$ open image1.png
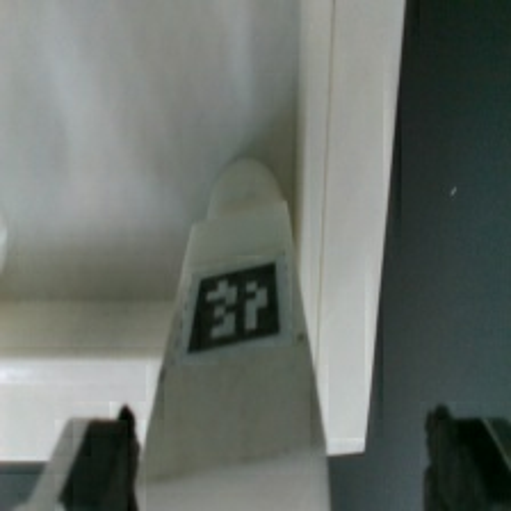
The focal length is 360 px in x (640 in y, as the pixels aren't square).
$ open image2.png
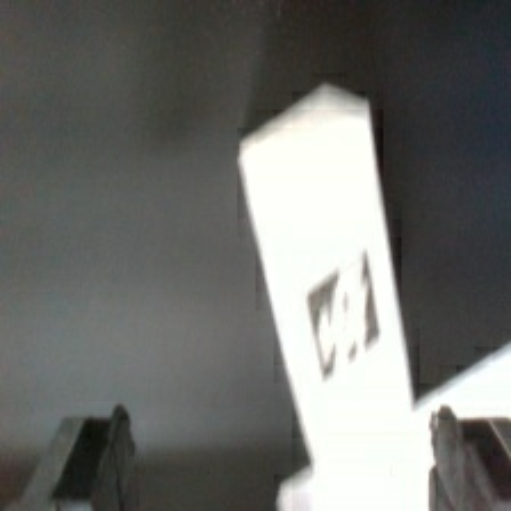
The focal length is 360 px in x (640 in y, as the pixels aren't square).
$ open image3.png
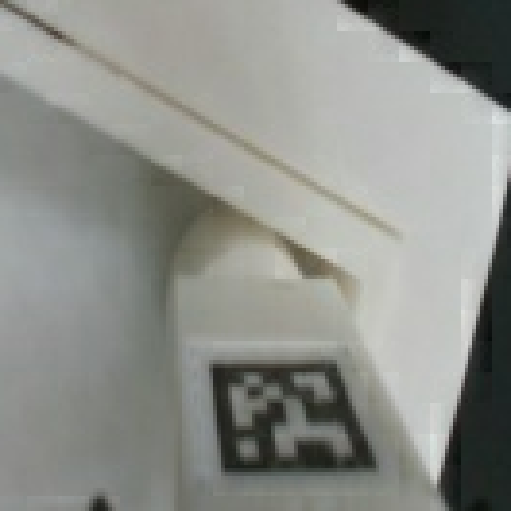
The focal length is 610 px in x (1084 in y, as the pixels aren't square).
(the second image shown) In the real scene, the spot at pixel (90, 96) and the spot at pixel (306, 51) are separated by 7 centimetres, point to point.
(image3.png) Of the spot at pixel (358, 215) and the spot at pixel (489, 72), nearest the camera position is the spot at pixel (358, 215).
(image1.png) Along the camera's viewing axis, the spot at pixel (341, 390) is 14 centimetres out.
